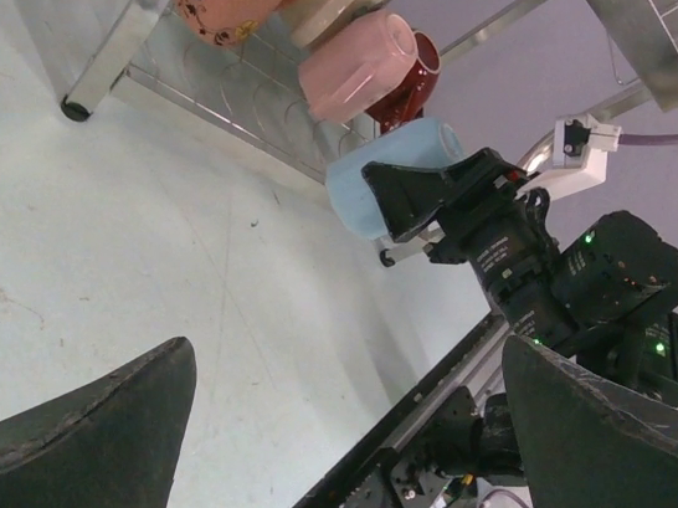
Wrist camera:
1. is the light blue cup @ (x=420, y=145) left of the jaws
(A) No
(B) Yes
A
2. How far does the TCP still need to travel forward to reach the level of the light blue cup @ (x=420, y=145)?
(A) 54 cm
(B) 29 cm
B
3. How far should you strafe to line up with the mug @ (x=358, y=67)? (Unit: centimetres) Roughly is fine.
1 cm to the right
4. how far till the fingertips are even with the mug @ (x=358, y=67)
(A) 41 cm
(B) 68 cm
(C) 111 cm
A
